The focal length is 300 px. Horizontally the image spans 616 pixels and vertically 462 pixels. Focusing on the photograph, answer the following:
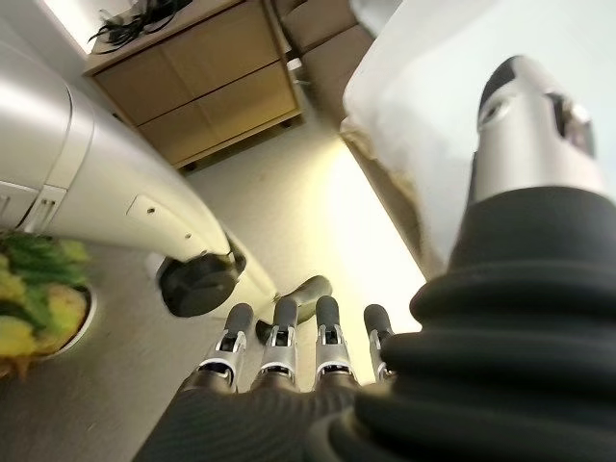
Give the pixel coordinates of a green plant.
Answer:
(30, 288)

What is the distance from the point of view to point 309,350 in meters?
0.544
